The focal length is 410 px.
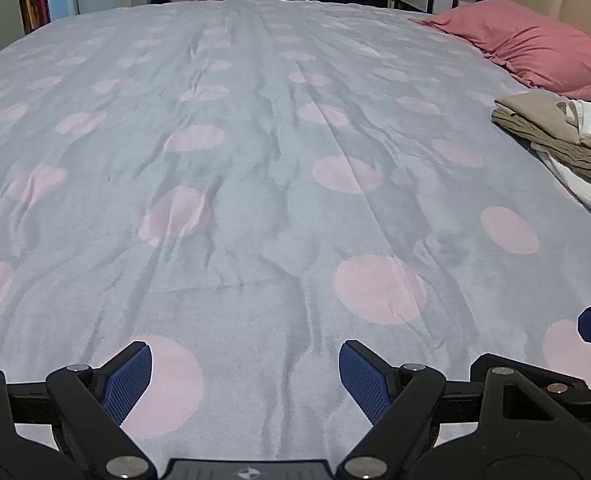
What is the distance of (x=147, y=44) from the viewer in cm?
77.1

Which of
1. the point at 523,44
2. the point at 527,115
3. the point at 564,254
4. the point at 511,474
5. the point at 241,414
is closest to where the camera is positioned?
the point at 511,474

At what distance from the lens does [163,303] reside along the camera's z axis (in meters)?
0.262

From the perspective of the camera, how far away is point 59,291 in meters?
0.258

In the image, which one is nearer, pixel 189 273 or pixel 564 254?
pixel 189 273

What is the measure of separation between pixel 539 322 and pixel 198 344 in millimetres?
258

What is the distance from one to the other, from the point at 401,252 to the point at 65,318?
0.259 meters

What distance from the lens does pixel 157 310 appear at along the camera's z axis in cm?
25.7

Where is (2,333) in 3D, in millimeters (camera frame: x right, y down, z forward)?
(-203, 65, 224)

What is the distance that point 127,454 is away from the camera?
0.059m

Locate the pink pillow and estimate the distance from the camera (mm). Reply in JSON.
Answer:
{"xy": [540, 47], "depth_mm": 820}

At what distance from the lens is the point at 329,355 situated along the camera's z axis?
245 mm

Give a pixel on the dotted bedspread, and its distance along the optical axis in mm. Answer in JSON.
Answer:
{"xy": [246, 117], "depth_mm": 486}

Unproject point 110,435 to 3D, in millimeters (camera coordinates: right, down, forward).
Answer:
(-33, 36, 63)

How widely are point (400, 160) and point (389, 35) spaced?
2.411ft

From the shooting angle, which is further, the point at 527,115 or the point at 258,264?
the point at 527,115

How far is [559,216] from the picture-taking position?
39.2 cm

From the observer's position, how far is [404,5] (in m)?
1.825

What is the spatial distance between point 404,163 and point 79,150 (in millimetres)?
367
